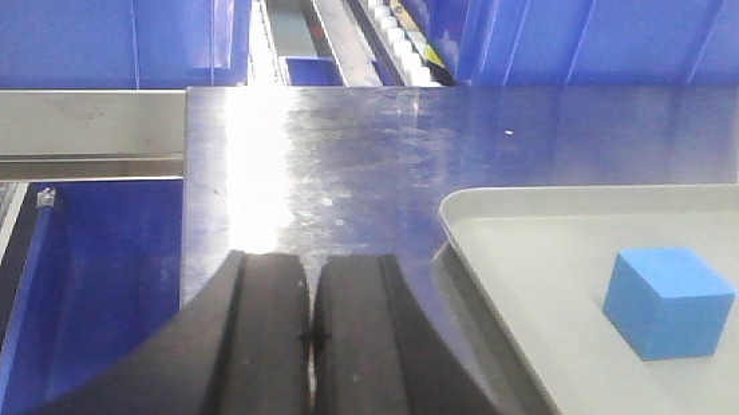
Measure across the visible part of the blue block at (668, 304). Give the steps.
Physical span ~ 5.1 cm
Endpoints: (668, 248), (668, 359)
Span in pixels = 359 - 248 = 111 px
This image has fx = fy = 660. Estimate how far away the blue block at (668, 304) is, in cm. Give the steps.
Depth = focal length * physical span / span in pixels = 660 * 5.1 / 111 = 30.3 cm
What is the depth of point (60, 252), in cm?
112.8
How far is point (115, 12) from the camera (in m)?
0.556
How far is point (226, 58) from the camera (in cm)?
59.7
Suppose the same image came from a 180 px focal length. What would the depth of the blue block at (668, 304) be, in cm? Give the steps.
Depth = focal length * physical span / span in pixels = 180 * 5.1 / 111 = 8.3 cm
